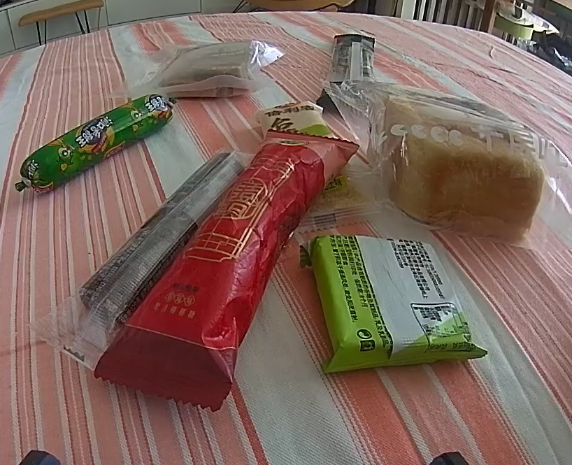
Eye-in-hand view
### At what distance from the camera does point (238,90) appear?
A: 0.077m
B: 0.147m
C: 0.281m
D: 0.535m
C

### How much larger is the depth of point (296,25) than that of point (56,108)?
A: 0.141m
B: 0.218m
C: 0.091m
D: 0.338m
B

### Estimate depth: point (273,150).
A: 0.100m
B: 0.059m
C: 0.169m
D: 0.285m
C

